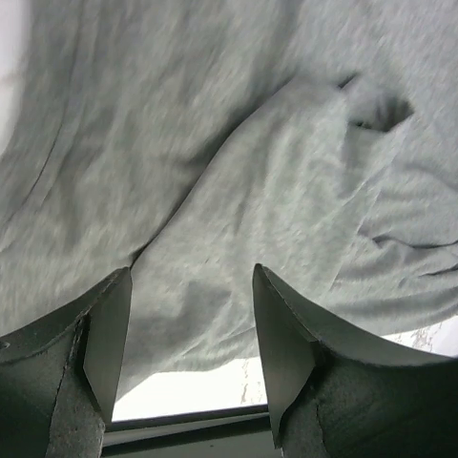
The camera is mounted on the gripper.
<question>Measured only along the gripper's pointing direction, how far away from the fingertips is the grey cloth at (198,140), in centimetres? Leave out the unit.</question>
<answer>8.7</answer>
<question>How far across, left or right, is the grey cloth from the jaws, in centimetres?</question>
<answer>0.4 right</answer>
